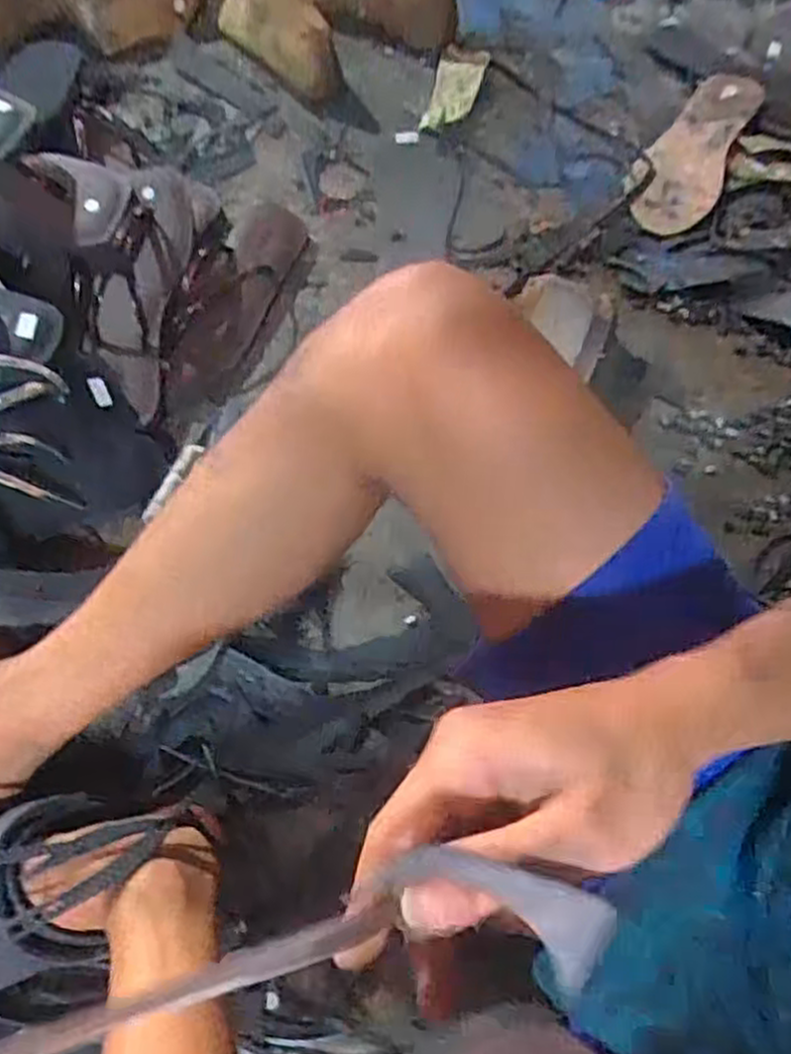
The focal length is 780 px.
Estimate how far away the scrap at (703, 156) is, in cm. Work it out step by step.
Edges: (729, 74), (655, 237)
Actual size ≈ 20.0 cm
Size in the image = √((729 − 655)² + (237 − 74)²) = 179 px
Depth = focal length × actual size ÷ size in the image = 780 × 20.0 ÷ 179 = 87.2 cm
